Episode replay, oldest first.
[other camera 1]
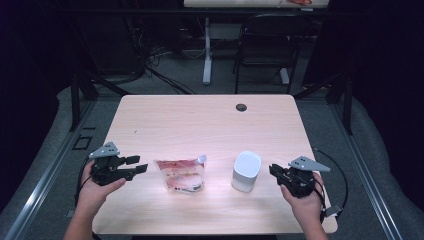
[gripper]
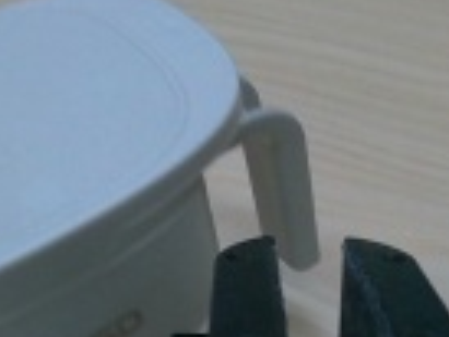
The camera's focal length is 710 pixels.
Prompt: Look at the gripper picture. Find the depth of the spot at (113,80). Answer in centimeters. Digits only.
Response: 14.9

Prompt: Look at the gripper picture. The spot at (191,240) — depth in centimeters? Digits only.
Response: 14.2

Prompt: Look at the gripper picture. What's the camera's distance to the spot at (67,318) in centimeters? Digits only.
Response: 12.7

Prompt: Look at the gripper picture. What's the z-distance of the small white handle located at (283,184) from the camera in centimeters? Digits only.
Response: 19.2

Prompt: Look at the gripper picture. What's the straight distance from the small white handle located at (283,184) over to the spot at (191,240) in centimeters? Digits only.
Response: 5.6

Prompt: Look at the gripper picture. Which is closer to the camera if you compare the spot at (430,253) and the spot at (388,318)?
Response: spot at (388,318)

